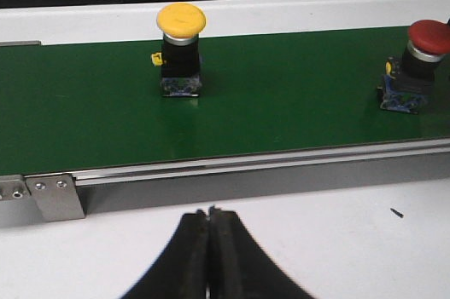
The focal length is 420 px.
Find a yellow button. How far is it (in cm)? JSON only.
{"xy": [180, 20], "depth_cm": 32.5}
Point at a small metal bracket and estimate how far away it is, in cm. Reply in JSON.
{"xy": [53, 192], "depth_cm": 33.2}
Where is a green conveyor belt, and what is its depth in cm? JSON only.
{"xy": [58, 107], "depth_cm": 35.9}
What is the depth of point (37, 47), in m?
0.40
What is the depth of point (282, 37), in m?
0.43
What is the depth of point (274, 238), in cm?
37.3
